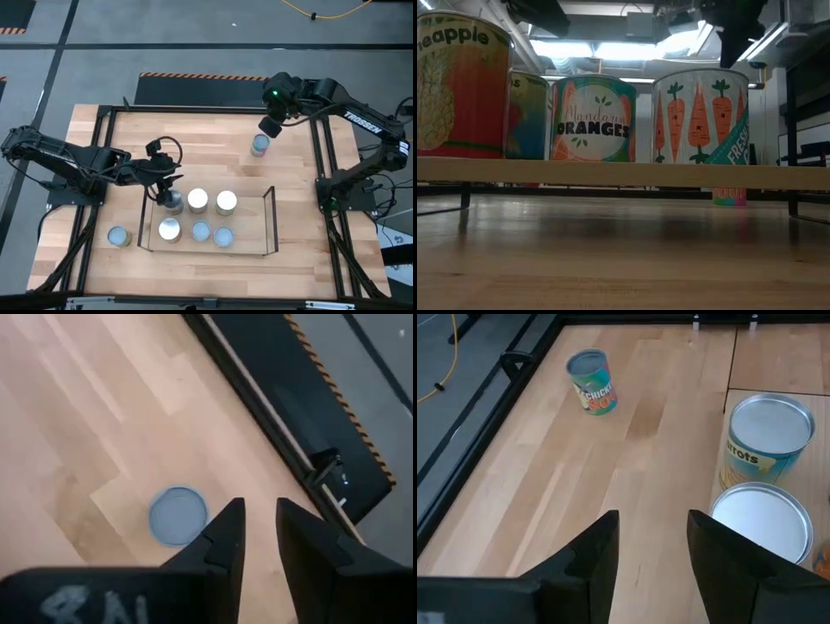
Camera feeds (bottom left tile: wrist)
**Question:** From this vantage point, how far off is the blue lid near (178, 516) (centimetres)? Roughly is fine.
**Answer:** It's 30 cm away.

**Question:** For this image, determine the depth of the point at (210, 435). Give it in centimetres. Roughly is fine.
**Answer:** The depth is 40 cm.

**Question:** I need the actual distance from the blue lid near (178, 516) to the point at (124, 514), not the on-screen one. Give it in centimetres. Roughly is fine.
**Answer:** Roughly 10 cm.

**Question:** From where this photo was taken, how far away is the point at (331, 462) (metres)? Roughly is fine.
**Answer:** 0.38 m, roughly.

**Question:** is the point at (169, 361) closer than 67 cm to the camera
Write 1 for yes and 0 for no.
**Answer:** 1

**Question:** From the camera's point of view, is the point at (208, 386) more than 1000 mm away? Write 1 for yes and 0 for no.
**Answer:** 0

